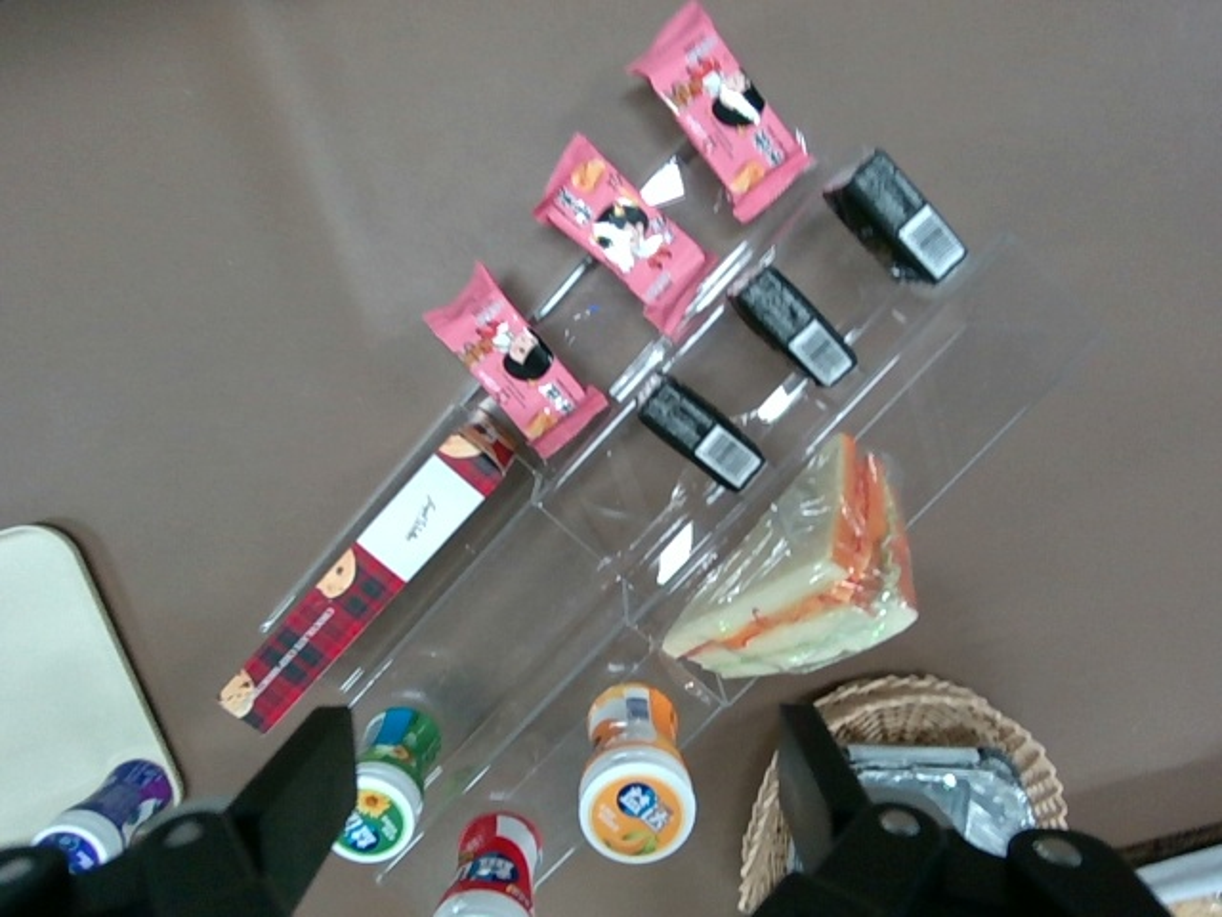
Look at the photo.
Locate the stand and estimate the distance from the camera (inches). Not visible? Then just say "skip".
column 917, row 384, 21.1 inches
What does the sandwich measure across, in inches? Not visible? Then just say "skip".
4.7 inches.
